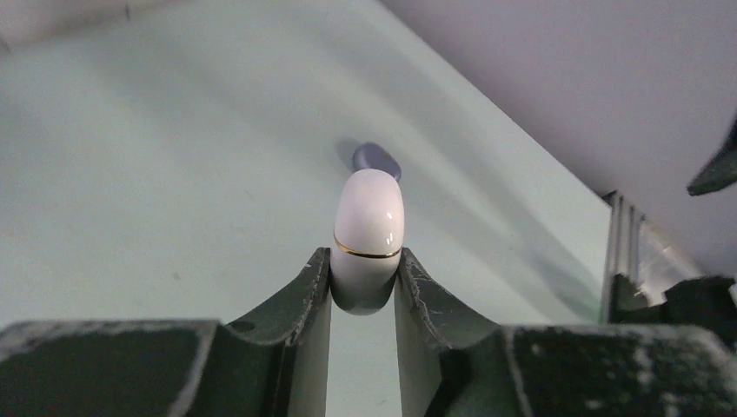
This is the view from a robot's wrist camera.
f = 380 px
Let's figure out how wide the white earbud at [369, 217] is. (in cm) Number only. 2.1
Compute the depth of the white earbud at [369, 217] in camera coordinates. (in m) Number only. 0.116
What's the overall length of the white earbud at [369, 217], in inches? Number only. 1.9
